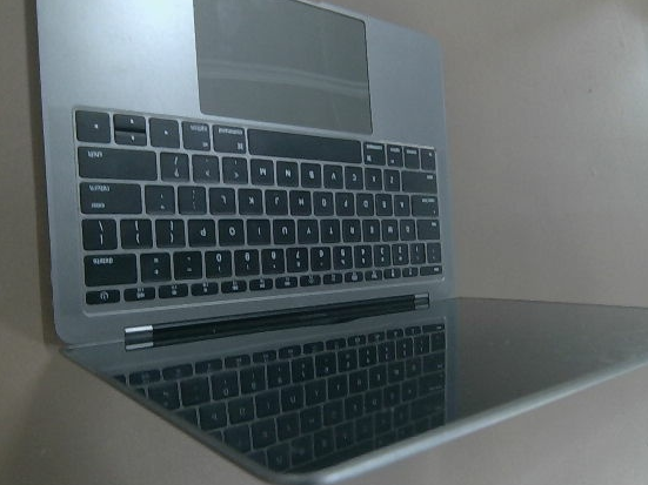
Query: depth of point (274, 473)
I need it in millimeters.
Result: Point (274, 473) sits about 122 mm away.
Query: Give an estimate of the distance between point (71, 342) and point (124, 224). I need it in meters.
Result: Estimated: 0.067 m.
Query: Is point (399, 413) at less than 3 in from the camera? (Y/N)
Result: N.
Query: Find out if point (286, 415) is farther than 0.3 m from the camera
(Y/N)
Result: N.
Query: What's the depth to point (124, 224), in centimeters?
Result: Roughly 29.5 cm.
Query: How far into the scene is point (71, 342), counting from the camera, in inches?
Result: Looks like 10.8 in.
